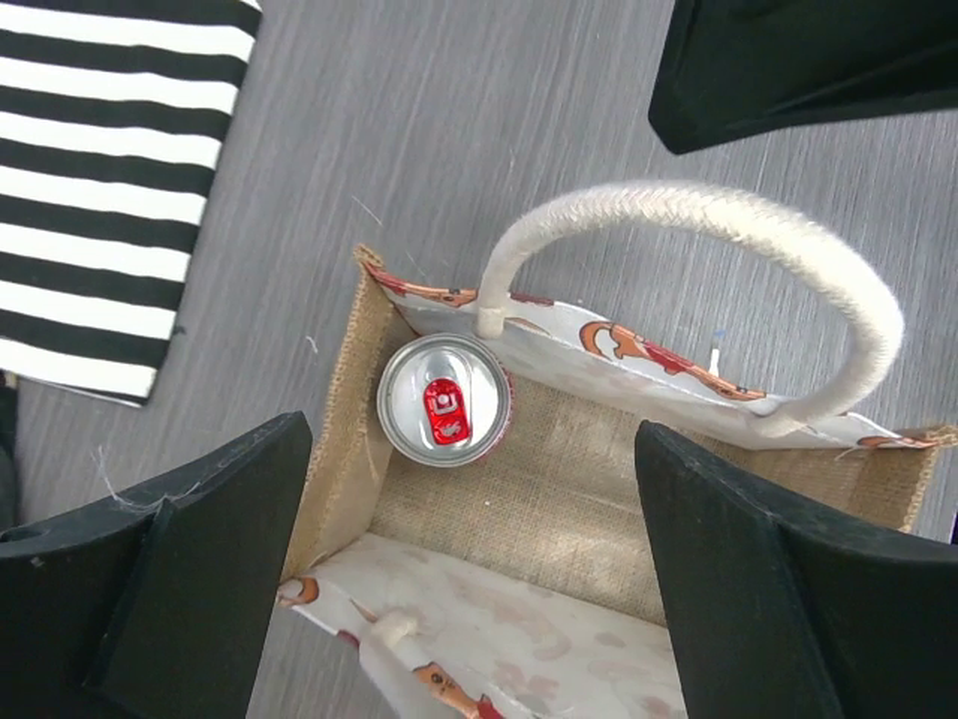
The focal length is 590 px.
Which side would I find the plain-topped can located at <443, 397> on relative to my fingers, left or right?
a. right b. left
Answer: b. left
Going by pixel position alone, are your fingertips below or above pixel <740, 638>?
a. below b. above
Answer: b. above
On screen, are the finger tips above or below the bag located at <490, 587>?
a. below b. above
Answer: b. above
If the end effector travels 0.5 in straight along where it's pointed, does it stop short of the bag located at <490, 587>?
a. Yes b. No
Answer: a. Yes
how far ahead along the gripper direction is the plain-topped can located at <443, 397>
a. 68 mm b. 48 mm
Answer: b. 48 mm
